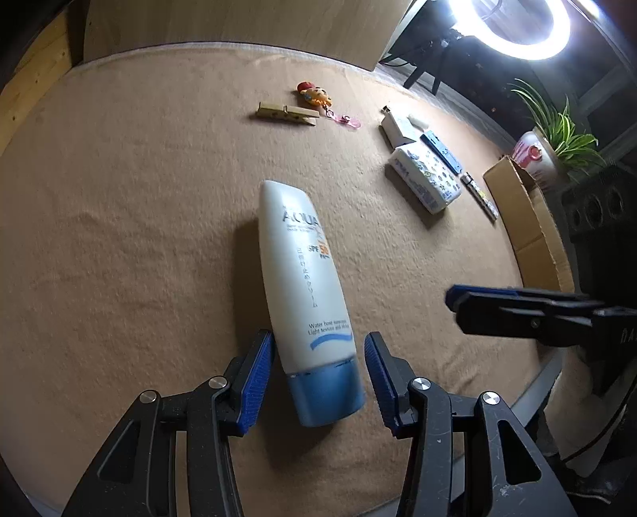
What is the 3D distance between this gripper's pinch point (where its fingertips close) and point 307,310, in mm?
20

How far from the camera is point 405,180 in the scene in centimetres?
22.6

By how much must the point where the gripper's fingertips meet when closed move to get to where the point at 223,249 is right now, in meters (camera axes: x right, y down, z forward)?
(-0.059, -0.048, 0.013)

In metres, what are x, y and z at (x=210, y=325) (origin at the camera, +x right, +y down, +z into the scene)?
(-0.061, 0.031, 0.126)

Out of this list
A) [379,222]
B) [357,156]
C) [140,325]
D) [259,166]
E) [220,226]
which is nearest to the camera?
[140,325]

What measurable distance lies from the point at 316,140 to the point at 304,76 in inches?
5.64

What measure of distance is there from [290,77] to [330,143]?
13.6 cm

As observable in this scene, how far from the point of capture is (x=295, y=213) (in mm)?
140

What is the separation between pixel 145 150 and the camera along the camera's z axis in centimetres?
14.3

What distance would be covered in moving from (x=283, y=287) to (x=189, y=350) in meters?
0.07

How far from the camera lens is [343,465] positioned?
0.396 feet

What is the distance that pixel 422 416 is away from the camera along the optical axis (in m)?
0.06

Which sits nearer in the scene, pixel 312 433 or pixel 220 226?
pixel 312 433

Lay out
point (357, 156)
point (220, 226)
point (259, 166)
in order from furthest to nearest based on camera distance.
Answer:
1. point (357, 156)
2. point (259, 166)
3. point (220, 226)

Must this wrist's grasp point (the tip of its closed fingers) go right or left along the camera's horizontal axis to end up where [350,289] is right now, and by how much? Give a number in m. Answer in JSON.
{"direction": "right", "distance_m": 0.022}

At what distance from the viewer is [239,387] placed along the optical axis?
2.89 inches

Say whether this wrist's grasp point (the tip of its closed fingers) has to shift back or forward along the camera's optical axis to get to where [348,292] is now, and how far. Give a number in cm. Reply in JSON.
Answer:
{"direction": "forward", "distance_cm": 3.4}

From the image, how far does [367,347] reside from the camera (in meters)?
0.12

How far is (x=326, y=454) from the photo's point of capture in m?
0.12

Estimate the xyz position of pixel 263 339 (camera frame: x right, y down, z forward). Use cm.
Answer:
(-2.6, 3.3, 11.0)

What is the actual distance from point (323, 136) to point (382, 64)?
0.42 meters

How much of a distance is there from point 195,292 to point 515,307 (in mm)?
168

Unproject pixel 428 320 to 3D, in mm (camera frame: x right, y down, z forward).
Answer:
(89, 41, 182)

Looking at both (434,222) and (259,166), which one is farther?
(434,222)

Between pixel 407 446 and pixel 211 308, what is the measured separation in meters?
0.17

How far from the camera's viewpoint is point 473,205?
0.928ft

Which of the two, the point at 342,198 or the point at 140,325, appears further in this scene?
the point at 342,198
